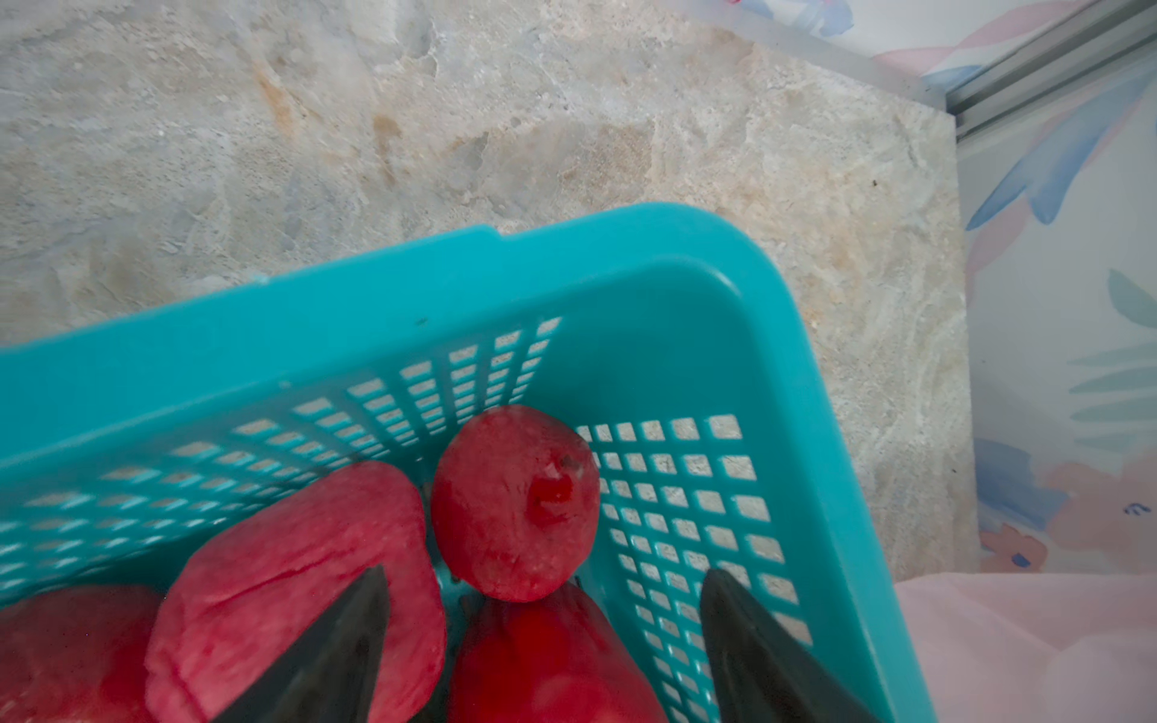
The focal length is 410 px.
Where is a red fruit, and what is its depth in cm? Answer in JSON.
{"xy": [516, 480], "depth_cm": 12.6}
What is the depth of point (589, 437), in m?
0.169
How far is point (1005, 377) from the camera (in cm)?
28.6
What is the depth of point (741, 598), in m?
0.080
